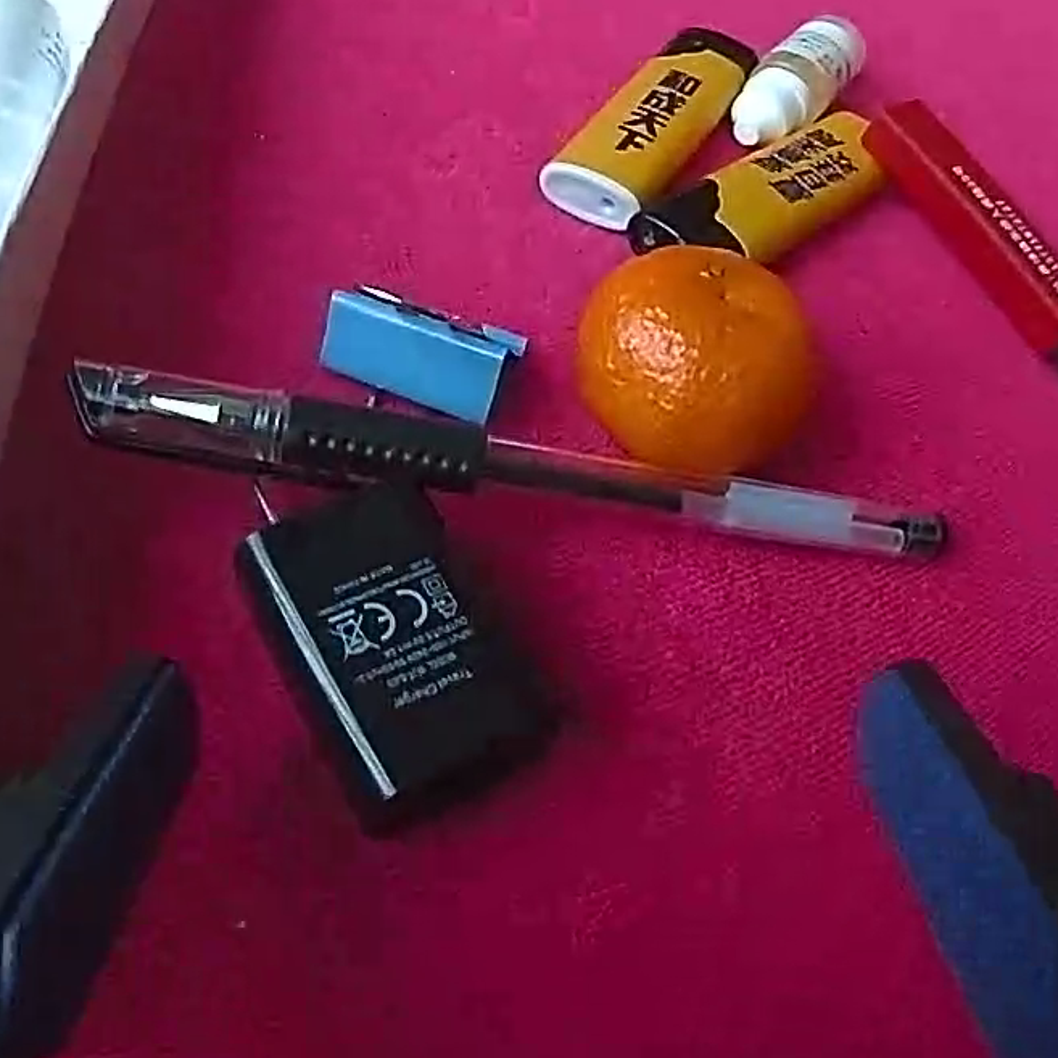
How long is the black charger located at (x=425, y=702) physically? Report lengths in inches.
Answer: 1.7 in
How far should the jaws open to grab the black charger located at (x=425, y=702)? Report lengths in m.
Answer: 0.028 m
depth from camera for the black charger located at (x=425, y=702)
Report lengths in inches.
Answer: 4.8 in
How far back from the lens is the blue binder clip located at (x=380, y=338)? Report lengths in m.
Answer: 0.168 m
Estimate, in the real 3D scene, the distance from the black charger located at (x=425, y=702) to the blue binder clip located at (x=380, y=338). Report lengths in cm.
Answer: 6.9 cm
